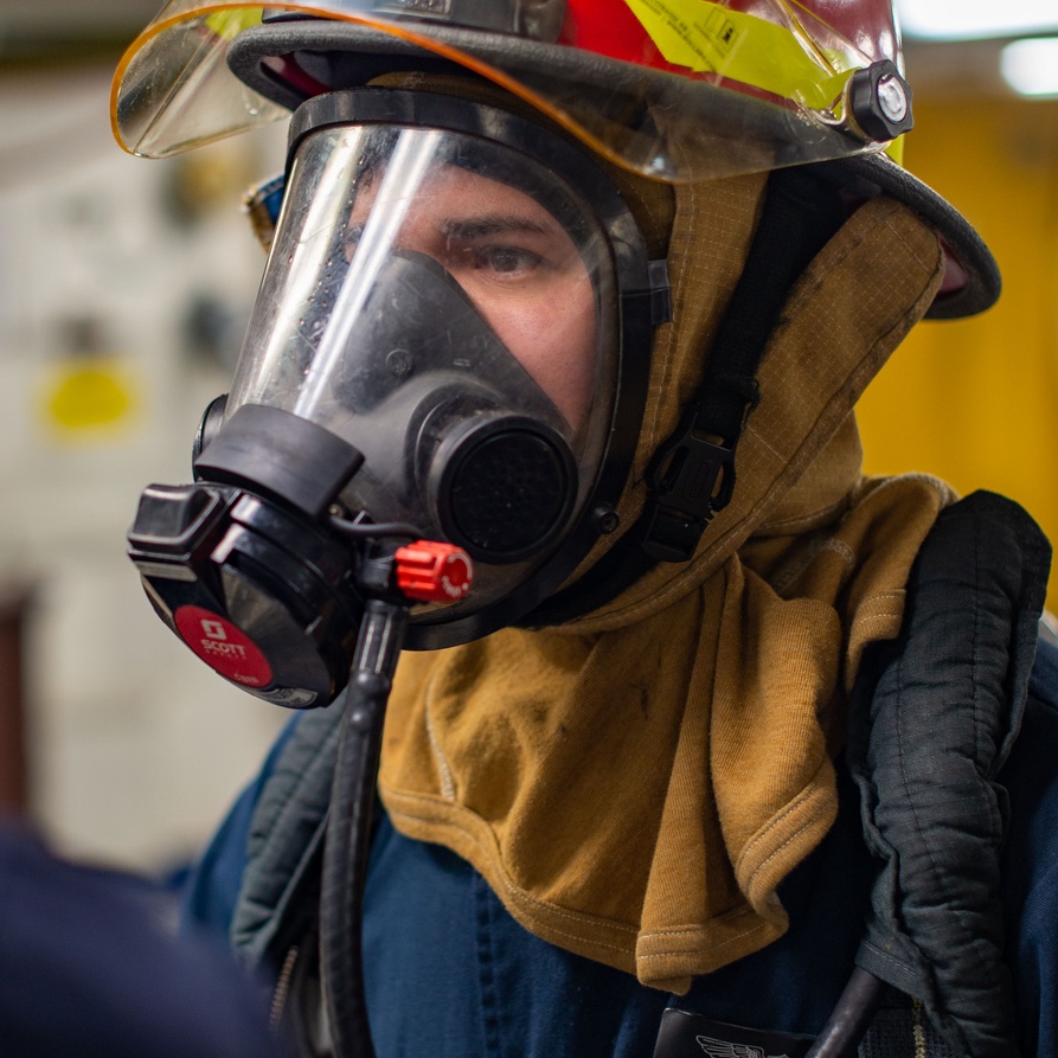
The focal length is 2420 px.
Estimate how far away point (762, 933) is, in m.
1.002
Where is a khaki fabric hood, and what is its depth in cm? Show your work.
Location: (701, 651)
Edge pixels: (555, 938), (891, 198)
Size in pixels = sqrt((891 - 555)^2 + (938 - 198)^2) = 813 px
Physical size ≈ 35.9 cm
Distance from the camera = focal length * physical size / size in pixels = 2420 * 35.9 / 813 = 106.9 cm
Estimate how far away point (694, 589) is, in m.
1.080
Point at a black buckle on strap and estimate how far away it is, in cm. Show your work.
Location: (688, 488)
Edge pixels: (658, 563), (754, 390)
Size in pixels = sqrt((754 - 658)^2 + (563 - 390)^2) = 198 px
Physical size ≈ 8.5 cm
Distance from the camera = focal length * physical size / size in pixels = 2420 * 8.5 / 198 = 103.9 cm
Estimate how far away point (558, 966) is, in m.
1.057
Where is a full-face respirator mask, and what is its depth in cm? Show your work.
Location: (406, 395)
Edge pixels: (249, 688), (549, 133)
Size in pixels = sqrt((549 - 249)^2 + (688 - 133)^2) = 631 px
Physical size ≈ 26.6 cm
Distance from the camera = focal length * physical size / size in pixels = 2420 * 26.6 / 631 = 102.0 cm
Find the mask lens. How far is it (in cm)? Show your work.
Location: (442, 334)
Edge pixels: (351, 123), (539, 559)
Size in pixels = sqrt((539 - 351)^2 + (559 - 123)^2) = 475 px
Physical size ≈ 20.0 cm
Distance from the camera = focal length * physical size / size in pixels = 2420 * 20.0 / 475 = 101.9 cm
